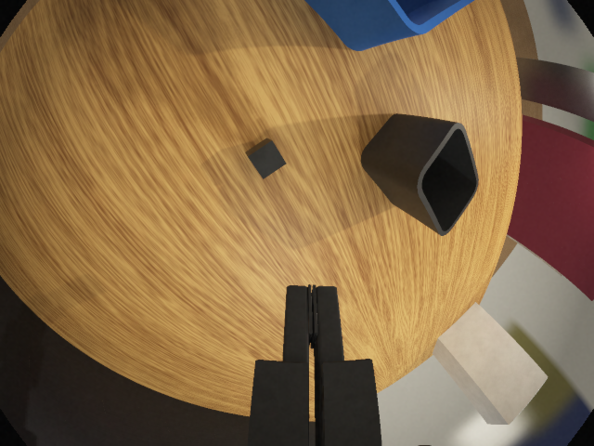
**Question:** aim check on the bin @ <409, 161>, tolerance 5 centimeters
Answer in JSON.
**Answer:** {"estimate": false}

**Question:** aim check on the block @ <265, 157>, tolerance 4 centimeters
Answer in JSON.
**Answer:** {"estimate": false}

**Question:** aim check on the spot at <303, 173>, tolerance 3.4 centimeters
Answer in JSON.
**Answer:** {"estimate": true}

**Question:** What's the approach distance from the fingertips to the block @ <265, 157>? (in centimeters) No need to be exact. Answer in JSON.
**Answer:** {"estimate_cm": 9}

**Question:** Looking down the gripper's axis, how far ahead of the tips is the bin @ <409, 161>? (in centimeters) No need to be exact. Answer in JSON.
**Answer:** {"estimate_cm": 9}

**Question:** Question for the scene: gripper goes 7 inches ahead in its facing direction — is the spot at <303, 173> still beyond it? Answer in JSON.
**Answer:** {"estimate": false}

